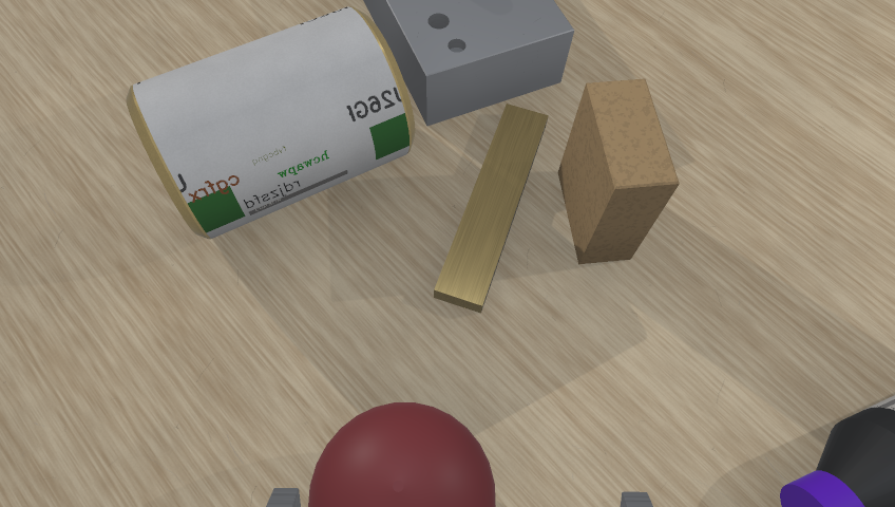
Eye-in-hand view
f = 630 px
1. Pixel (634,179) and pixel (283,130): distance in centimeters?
14.4cm.
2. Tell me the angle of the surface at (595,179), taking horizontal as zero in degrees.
90 degrees.
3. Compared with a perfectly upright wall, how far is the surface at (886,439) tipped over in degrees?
41 degrees.
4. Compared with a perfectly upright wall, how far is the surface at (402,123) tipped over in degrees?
17 degrees.
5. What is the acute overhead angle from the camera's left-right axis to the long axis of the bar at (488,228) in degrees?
71 degrees.
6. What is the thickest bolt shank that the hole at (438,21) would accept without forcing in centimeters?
1.1cm.
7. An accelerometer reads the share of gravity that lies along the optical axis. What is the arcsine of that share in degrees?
64 degrees.
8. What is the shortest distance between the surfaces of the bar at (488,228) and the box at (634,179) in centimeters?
1.4cm.
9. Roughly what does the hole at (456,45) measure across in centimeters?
0.9cm.
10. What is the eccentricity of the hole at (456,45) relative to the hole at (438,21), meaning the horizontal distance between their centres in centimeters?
1.9cm.
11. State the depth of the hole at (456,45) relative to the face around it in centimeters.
0.6cm.
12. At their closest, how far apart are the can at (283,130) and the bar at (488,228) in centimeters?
3.7cm.
